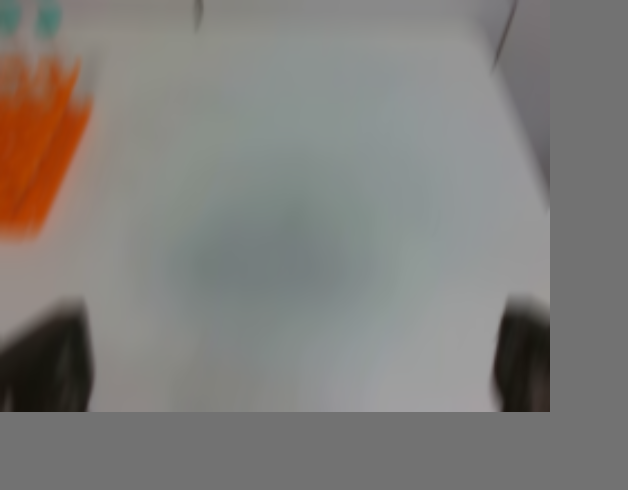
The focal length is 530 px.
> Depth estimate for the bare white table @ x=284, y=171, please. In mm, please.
497 mm
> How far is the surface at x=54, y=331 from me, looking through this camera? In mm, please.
108 mm
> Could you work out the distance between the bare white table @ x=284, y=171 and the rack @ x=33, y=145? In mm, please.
217 mm
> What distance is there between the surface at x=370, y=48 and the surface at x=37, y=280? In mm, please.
451 mm
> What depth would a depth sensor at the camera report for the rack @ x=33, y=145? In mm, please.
444 mm
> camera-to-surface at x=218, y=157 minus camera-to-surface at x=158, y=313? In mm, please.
119 mm
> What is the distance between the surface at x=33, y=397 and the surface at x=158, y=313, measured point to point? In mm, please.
296 mm
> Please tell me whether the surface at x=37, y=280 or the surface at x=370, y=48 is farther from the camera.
the surface at x=370, y=48
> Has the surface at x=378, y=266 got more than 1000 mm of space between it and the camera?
no
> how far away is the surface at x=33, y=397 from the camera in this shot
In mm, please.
101 mm
